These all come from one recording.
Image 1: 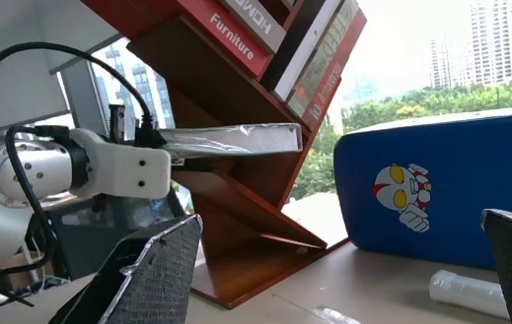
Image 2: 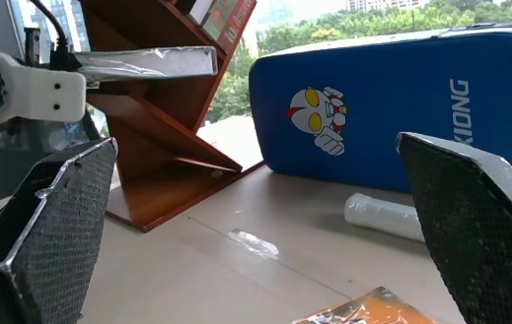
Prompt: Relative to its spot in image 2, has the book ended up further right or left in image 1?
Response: Right.

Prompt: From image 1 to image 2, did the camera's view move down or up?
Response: Down.

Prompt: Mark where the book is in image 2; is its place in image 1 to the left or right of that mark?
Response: Right.

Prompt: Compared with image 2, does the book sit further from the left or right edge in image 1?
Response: Left.

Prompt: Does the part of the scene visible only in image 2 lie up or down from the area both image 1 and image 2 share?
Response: Down.

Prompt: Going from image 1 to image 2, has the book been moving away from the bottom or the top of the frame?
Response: The bottom.

